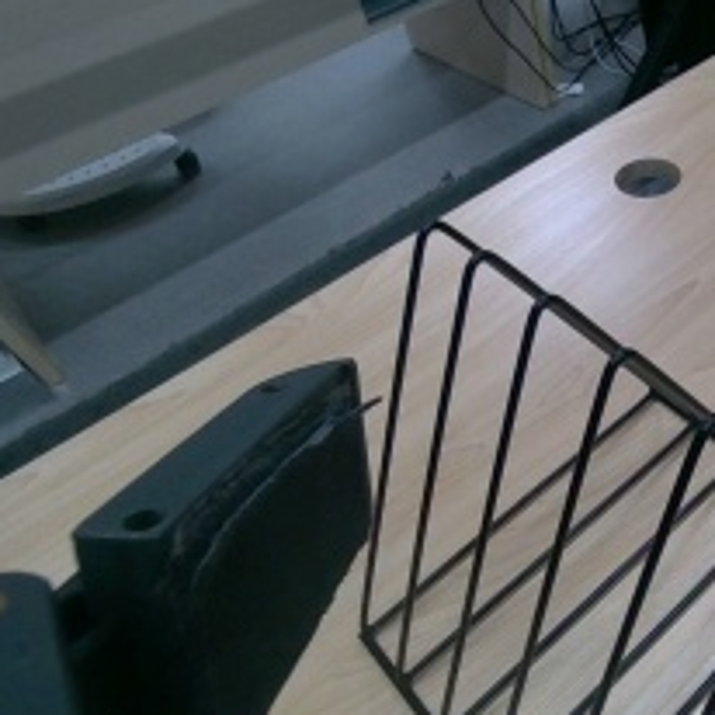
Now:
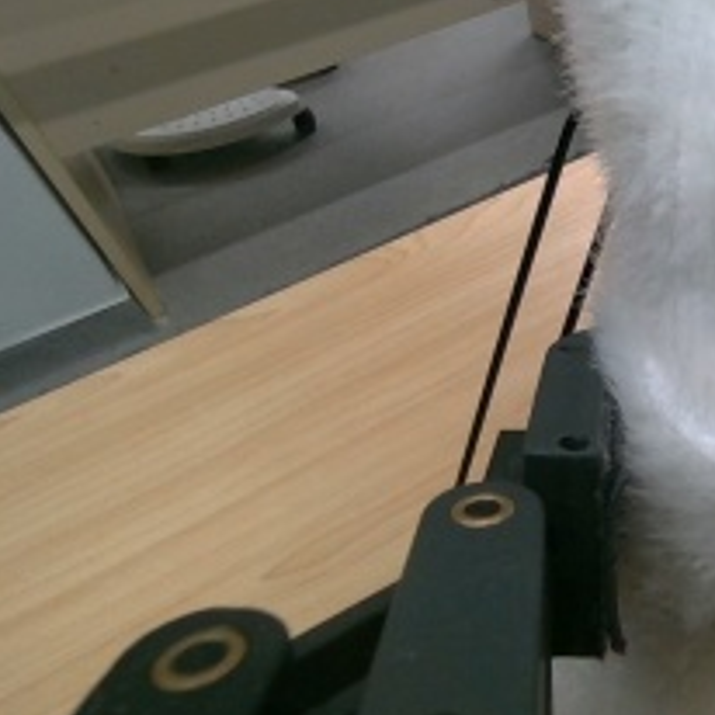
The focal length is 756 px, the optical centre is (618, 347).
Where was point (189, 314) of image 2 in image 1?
[90, 377]
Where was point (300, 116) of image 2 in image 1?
[182, 158]
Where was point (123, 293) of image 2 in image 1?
[14, 366]
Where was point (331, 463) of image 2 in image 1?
hidden
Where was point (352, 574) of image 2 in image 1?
hidden
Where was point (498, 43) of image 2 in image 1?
[381, 64]
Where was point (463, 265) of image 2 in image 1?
[362, 324]
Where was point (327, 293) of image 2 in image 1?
[234, 366]
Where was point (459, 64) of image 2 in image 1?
[343, 88]
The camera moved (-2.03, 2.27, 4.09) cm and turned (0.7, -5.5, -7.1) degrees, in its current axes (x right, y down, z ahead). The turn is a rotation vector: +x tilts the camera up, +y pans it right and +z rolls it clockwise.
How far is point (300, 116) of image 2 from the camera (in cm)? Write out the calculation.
Match in image 1: (182, 158)
Lens distortion: small
Without the rotation = (182, 158) rotated by (-0.7, 5.5, 7.1) degrees = (299, 131)
Parallax in y = 131 - 116 = 15 px
Pixels from centre = 131 - 347 = -216 px
Depth = (focal length * move down - pixels from centre * move ahead) / parallax = (756 * 2.27 - (-216) * 4.09) / 15 = (1716.12 - (-883.44)) / 15 = 2599.56 / 15 = 173.3 cm
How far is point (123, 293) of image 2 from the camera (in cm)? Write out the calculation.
Match in image 1: (14, 366)
Lens distortion: too large to triangulate
Depth by eye ~ 128.9 cm
